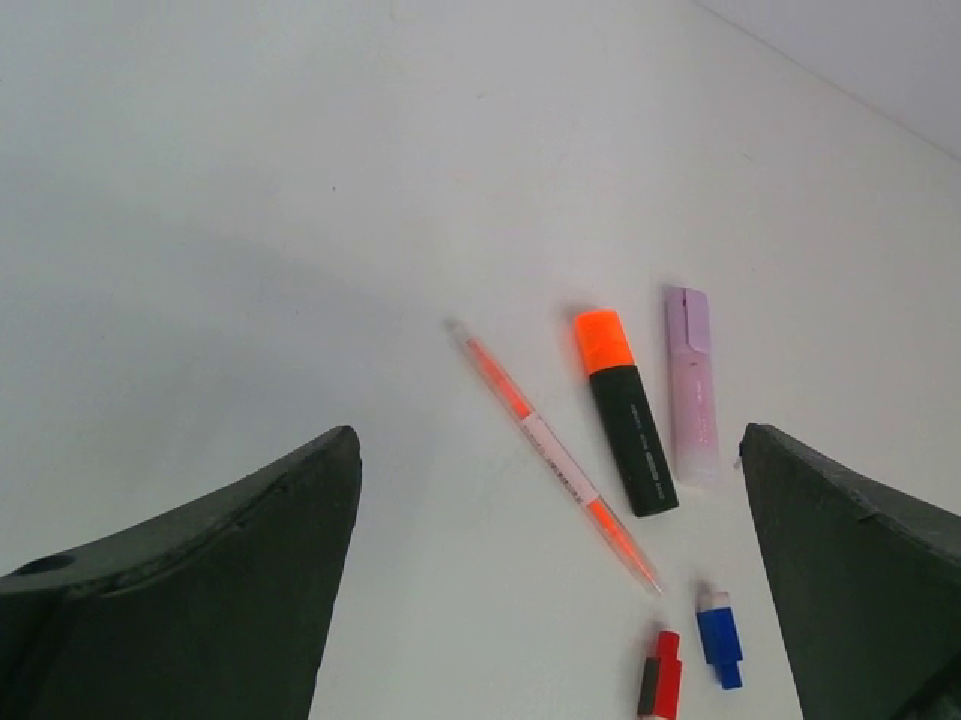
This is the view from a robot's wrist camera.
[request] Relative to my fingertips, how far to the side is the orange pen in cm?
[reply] left by 0.9 cm
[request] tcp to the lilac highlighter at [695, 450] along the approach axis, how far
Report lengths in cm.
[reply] about 9.4 cm
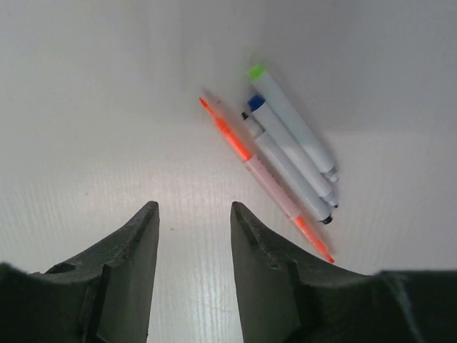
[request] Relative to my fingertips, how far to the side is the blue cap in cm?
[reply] right by 3.3 cm
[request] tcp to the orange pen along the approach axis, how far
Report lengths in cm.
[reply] about 4.0 cm
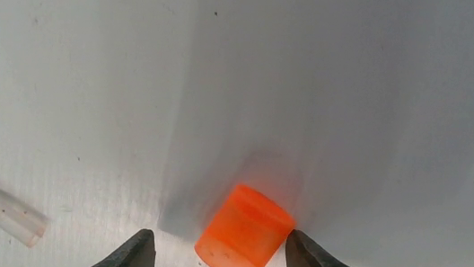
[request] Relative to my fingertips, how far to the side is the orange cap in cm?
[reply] right by 1.0 cm
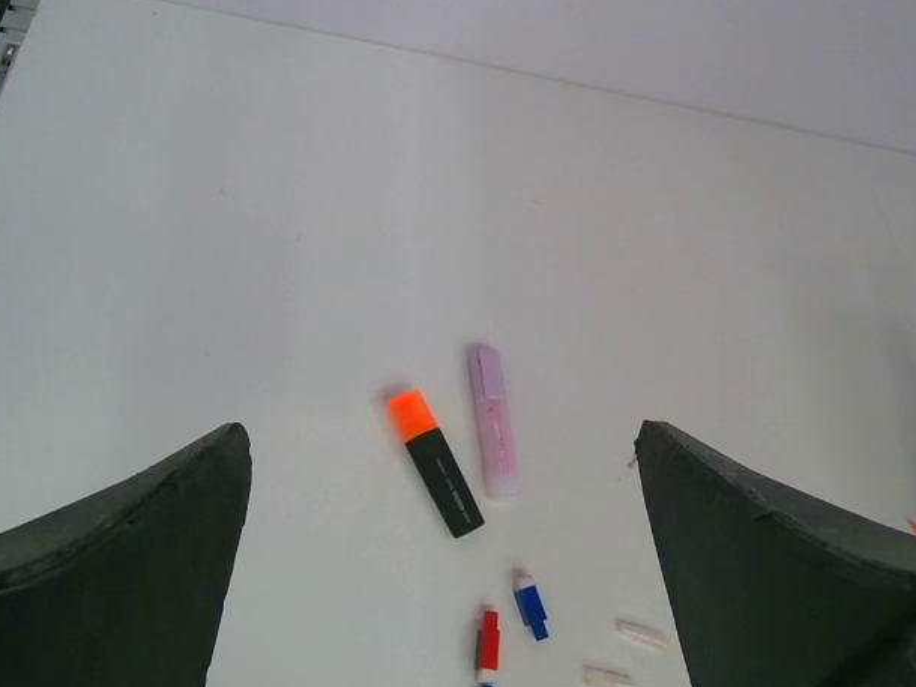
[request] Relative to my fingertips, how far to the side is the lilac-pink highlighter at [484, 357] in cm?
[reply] right by 2.5 cm
